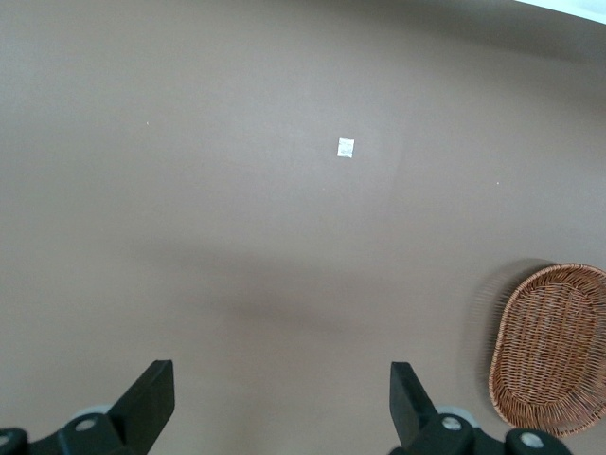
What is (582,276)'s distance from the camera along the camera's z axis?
612 mm

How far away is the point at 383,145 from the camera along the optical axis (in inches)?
23.23

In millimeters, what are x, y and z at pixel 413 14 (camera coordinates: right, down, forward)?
(166, -336, 564)

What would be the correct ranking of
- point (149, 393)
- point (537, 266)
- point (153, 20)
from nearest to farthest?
point (149, 393) < point (153, 20) < point (537, 266)

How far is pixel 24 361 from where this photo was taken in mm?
619

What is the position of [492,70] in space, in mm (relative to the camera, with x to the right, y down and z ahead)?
(298, -257, 580)

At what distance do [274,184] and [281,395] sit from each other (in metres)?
0.366

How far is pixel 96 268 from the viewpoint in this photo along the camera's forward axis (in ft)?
1.975

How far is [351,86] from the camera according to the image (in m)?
0.575

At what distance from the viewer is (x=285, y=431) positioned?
0.645 meters

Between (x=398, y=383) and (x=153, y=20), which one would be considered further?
(x=153, y=20)

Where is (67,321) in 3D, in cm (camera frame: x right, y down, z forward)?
(-39.9, 15.0, 61.2)

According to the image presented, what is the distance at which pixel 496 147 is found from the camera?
0.596m

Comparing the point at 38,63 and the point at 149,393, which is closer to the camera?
the point at 149,393

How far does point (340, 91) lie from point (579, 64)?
1.272ft

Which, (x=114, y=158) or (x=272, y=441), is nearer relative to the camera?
(x=114, y=158)

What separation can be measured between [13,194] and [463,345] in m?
0.789

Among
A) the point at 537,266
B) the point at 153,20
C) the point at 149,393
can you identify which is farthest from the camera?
the point at 537,266

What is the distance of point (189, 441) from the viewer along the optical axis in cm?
64.1

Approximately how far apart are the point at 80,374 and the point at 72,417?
0.080 m

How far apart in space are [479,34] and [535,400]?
627 millimetres

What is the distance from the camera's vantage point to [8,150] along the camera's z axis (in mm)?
575

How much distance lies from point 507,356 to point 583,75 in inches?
18.94
